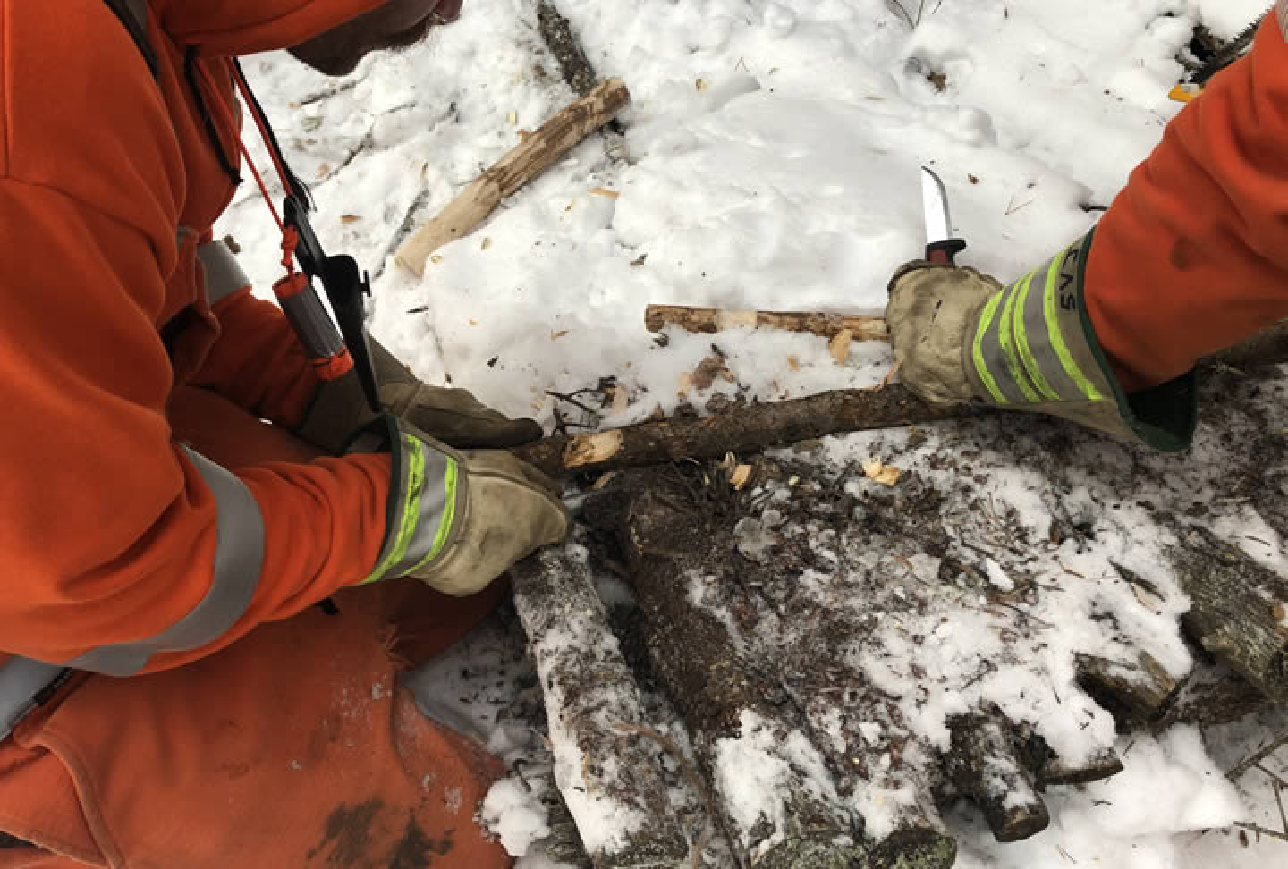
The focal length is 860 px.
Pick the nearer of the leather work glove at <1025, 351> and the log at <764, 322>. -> the leather work glove
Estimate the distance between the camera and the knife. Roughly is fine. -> 783 mm
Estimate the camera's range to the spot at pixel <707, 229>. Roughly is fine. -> 854 mm
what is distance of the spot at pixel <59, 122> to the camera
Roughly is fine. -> 384 mm
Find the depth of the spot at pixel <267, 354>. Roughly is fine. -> 734 mm
